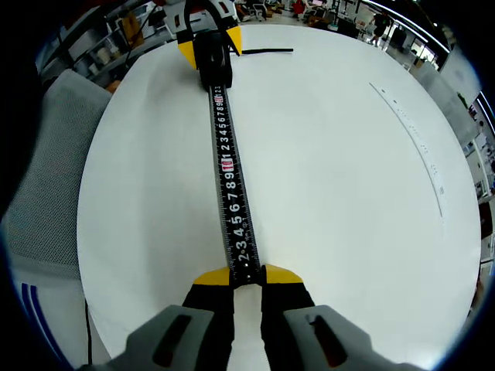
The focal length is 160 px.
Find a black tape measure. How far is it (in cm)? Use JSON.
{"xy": [237, 231], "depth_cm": 12.1}
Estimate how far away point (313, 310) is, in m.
0.052
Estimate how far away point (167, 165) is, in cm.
16.3
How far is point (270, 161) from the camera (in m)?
0.158
